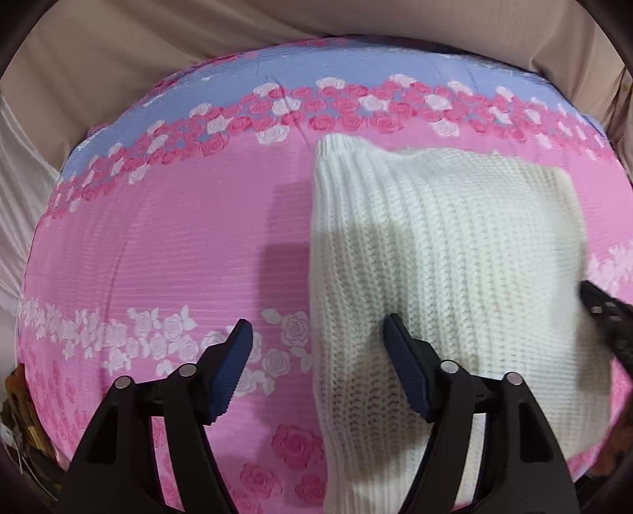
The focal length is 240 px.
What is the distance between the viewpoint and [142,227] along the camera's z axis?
20.8cm

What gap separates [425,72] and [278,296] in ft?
1.218

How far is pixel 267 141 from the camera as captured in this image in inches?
8.91

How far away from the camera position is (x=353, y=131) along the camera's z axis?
0.219 meters

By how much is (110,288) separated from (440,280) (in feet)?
0.945

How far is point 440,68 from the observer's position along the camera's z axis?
26.0cm

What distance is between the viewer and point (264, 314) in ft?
0.545

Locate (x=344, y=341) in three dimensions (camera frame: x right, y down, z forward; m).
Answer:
(0.013, 0.039, 0.108)

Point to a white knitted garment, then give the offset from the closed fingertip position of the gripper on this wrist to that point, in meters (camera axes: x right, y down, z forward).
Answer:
(455, 277), offset (0.065, -0.026, -0.031)

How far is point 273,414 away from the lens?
0.141m

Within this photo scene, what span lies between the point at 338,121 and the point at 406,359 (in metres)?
0.233

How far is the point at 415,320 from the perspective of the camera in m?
0.101

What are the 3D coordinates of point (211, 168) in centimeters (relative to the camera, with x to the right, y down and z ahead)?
(-10.8, -9.4, 22.3)

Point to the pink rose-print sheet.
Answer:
[178, 245]

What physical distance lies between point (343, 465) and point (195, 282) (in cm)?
16.8

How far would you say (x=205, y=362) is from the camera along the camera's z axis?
0.076 meters

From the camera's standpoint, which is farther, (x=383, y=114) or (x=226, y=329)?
(x=383, y=114)

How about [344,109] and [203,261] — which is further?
[344,109]

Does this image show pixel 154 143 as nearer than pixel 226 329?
No
